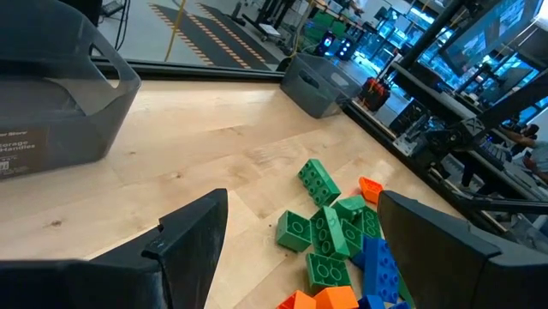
Of the left or right border of the picture, which does the blue block near column 381, row 282 sit away from? Left
If someone wants to set a spoon beside the blue block near column 381, row 282 on the side opposite the gripper, which side, right or left, in the camera's view should they use? Right
